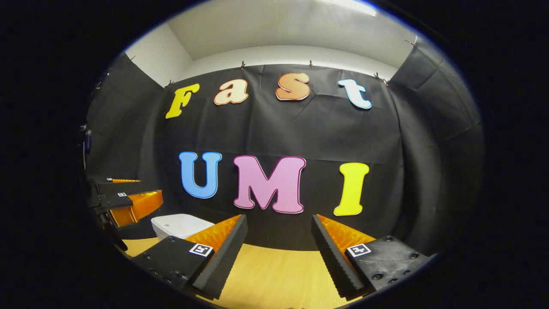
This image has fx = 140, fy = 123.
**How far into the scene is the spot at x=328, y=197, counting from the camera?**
Around 0.617 m.

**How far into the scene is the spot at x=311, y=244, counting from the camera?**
Around 0.617 m.

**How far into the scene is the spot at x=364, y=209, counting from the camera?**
Around 0.587 m.

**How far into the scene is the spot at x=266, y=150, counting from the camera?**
Around 0.664 m.

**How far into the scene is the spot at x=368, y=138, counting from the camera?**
Around 0.610 m.

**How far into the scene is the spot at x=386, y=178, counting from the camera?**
Around 0.581 m.

